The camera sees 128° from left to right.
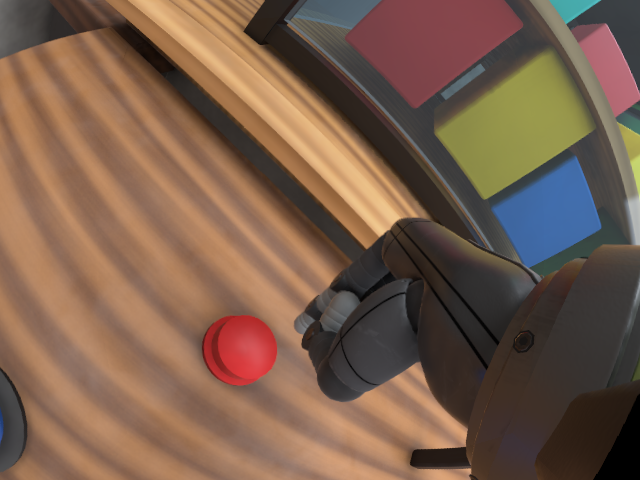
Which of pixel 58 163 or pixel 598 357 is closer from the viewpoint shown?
pixel 598 357

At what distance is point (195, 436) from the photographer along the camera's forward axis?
14.3 cm

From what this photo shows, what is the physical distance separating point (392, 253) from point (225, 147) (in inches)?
9.41

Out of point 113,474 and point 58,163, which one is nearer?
point 113,474

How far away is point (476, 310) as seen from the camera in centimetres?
5.4

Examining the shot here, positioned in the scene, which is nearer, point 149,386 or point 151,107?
point 149,386

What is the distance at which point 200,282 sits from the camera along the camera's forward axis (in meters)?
0.20

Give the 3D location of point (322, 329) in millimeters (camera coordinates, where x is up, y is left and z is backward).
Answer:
(-37, -1, -116)

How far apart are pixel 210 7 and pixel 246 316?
0.44 meters

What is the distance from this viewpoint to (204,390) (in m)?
0.16

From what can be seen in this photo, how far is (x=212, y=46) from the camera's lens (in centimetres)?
23.4

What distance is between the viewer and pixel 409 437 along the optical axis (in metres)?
0.25

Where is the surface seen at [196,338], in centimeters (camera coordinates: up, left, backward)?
(-6.8, 8.6, -17.8)

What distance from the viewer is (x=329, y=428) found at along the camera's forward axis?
0.21m

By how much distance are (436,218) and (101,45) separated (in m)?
0.54

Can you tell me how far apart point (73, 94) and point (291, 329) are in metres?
0.31

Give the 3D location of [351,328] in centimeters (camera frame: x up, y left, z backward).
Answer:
(-2.6, -0.9, -8.1)

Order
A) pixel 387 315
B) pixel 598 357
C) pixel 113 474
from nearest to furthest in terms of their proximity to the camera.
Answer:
pixel 598 357 < pixel 387 315 < pixel 113 474

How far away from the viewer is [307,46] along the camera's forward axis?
329 millimetres

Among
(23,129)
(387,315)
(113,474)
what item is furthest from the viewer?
(23,129)

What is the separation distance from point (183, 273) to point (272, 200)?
0.12 meters

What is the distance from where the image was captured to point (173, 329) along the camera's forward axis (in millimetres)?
170

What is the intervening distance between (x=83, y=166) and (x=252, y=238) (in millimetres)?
162
